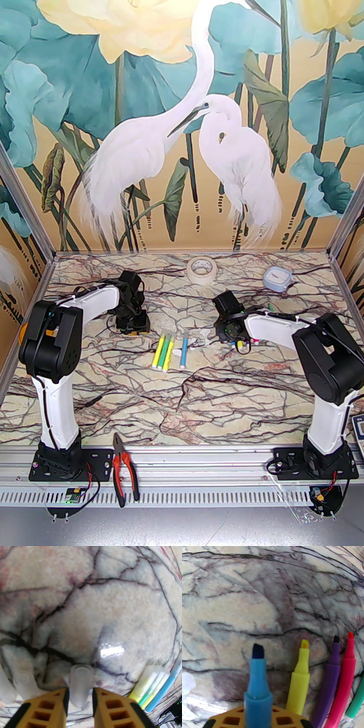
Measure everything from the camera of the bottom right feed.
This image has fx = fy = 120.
From this vantage point, how far off is the uncapped blue marker located at (257, 676) (centimeters)? A rough figure will do. Say it as you would aloud.
Six centimetres.

For a straight-on approach to the uncapped blue marker located at (257, 676), what lateral and vertical repositioning does the gripper need first (centimeters)? A rough figure will do. Say it as you would aloud.
Left zero centimetres, then up four centimetres.

